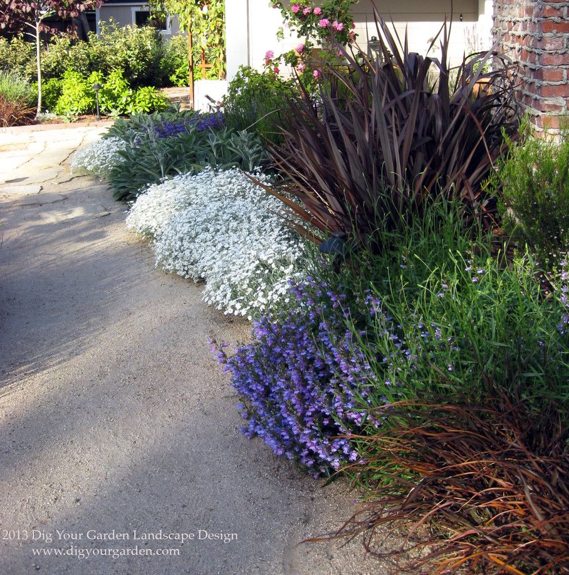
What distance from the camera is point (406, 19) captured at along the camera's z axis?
390 inches

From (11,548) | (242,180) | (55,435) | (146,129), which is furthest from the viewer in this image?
(146,129)

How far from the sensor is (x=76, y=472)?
9.85ft

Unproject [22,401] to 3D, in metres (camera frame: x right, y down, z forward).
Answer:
(-1.35, 0.58, 3.56)

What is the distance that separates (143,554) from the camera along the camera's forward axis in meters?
2.53

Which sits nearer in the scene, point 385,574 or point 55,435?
point 385,574

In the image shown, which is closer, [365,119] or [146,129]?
[365,119]

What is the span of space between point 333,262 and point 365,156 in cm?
76

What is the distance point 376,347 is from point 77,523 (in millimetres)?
1366

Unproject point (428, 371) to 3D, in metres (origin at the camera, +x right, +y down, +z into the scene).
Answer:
(0.53, 0.31, 2.56)

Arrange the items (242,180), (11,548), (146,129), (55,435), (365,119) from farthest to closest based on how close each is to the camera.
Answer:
(146,129) → (242,180) → (365,119) → (55,435) → (11,548)

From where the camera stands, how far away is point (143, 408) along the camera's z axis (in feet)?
11.3

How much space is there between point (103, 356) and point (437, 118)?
2382 mm

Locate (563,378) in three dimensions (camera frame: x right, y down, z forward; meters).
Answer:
(0.96, 0.32, 2.41)

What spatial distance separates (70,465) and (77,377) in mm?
782

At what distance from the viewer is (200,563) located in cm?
248

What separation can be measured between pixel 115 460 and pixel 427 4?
8777 mm

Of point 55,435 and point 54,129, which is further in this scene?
point 54,129

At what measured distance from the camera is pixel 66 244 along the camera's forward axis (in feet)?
19.2

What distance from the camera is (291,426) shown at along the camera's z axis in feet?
9.29

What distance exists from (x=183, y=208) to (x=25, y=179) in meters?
3.26

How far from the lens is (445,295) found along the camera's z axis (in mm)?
2873

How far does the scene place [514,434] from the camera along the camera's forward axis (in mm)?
2220
